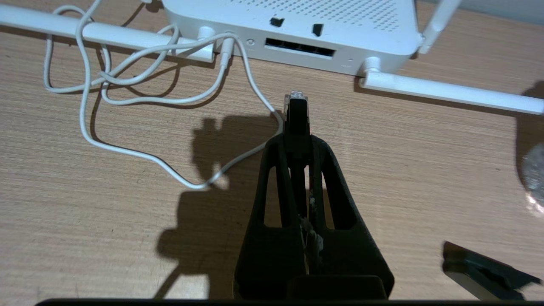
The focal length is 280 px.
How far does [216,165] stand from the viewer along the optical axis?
0.638ft

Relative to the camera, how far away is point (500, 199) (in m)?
0.215

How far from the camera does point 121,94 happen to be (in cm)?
20.2

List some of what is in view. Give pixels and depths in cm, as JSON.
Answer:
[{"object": "router", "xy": [293, 25], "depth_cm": 20.1}]

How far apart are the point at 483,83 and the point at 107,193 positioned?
13.04 inches

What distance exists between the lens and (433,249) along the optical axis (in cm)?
19.5

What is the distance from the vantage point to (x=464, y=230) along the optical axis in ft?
0.666

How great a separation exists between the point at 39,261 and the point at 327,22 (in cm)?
25.1

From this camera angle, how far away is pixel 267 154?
4.55 inches

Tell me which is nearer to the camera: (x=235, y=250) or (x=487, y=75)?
(x=235, y=250)

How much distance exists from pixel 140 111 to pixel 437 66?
0.869ft

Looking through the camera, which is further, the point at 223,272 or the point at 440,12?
the point at 440,12

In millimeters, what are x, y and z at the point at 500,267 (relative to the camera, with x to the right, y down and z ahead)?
(143, 70, 171)

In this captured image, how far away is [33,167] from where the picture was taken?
18.0 centimetres

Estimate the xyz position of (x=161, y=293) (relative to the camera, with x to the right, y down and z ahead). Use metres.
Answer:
(-0.068, 0.083, 0.163)

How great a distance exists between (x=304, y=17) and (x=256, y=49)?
4.4cm

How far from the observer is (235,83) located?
0.219 meters
